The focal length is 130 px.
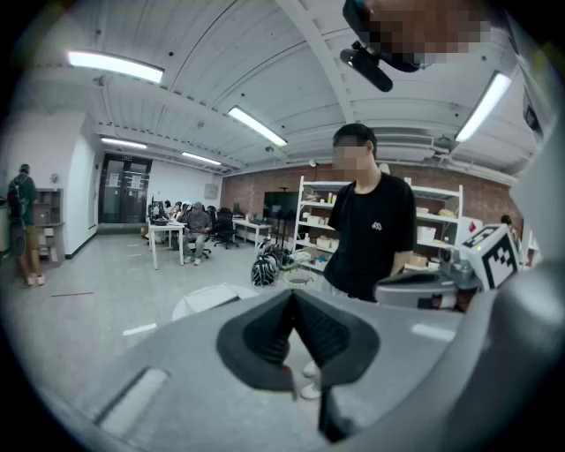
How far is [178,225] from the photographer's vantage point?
6.750 ft

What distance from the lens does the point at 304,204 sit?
112.13 inches

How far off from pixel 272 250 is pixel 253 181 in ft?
8.869

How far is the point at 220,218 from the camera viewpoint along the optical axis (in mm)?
3793

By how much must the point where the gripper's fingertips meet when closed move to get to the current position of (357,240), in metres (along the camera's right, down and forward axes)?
(0.307, 0.022, 0.459)

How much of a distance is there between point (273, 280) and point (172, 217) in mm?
3033

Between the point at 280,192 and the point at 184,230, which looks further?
the point at 280,192

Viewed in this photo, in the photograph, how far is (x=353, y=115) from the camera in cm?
166.8

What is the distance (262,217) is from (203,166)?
3.376 meters

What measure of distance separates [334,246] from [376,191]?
2148 mm

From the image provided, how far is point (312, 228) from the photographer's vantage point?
3065mm

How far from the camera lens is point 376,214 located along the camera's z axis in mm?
498

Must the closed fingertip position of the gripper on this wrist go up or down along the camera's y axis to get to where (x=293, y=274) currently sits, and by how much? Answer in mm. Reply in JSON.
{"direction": "down", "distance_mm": 653}

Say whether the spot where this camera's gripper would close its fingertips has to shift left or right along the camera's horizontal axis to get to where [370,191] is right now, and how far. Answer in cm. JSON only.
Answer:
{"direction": "right", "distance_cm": 34.9}

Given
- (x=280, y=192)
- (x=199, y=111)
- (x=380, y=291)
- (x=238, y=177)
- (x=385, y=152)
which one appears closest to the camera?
(x=380, y=291)

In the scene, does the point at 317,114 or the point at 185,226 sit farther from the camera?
the point at 185,226

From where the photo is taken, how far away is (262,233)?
4.003m

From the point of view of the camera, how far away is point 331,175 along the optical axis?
3.069 metres

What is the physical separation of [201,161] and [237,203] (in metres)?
1.981

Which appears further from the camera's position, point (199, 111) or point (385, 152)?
point (385, 152)

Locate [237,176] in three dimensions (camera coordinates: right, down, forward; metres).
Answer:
(-2.039, -1.932, 5.010)

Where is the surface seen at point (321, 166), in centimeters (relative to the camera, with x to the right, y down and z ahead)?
(86.3, -147.5, 320.3)

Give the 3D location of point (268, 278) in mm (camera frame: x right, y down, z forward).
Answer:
(-315, 901, 2109)

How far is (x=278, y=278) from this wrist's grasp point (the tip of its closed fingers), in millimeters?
2455

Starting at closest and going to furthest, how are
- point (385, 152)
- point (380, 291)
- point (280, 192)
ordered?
1. point (380, 291)
2. point (385, 152)
3. point (280, 192)

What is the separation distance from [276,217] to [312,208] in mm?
960

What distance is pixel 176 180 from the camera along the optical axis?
3.928m
